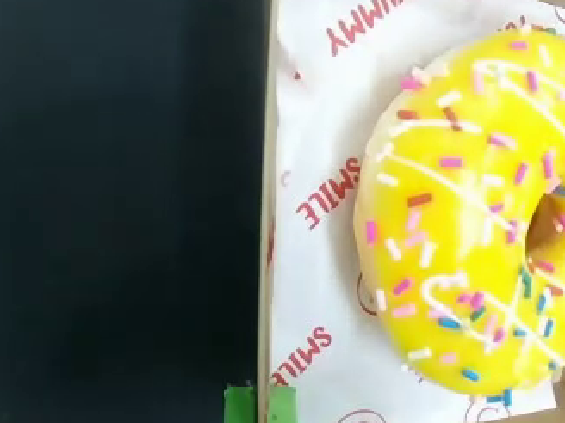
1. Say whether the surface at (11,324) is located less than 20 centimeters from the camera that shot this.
Yes
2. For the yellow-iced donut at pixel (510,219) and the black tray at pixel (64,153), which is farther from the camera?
The black tray
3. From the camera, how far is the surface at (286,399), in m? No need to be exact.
0.13 meters
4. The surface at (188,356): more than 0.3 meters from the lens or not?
No
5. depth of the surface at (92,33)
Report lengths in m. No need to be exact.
0.16 meters
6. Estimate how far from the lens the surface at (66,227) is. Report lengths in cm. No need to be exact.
17 centimeters
